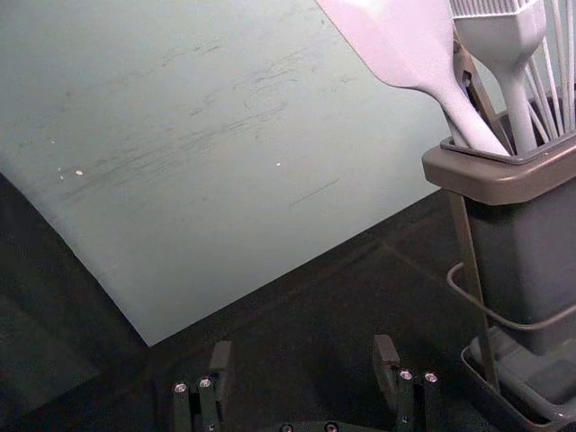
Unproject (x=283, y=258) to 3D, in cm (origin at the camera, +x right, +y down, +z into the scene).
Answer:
(-1.4, 10.4, 77.3)

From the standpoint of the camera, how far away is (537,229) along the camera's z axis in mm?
159

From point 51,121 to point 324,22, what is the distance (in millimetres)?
501

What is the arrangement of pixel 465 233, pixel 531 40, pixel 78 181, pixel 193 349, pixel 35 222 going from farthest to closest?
pixel 78 181
pixel 35 222
pixel 193 349
pixel 465 233
pixel 531 40

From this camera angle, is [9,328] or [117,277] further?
[117,277]

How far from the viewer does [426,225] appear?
1.364 feet

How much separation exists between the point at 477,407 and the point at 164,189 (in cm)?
57.3

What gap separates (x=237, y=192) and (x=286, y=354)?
41.6 centimetres

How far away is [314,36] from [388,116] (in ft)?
0.75

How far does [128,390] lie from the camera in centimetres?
37.0

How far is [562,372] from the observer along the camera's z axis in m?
0.21

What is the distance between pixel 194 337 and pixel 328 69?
0.54m

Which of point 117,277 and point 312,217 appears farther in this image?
point 312,217

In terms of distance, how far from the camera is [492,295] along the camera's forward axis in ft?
0.67

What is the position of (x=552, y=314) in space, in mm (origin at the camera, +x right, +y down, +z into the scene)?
(136, 54, 182)

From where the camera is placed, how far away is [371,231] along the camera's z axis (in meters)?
0.45

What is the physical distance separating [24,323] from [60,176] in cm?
23.7

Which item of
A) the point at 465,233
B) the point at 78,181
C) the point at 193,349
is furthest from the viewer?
the point at 78,181

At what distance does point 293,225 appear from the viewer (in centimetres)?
75.9

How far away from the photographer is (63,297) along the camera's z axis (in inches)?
22.79

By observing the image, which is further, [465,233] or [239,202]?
[239,202]

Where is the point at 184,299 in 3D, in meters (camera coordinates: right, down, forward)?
(-0.214, 0.182, 0.726)

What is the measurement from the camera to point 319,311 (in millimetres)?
362
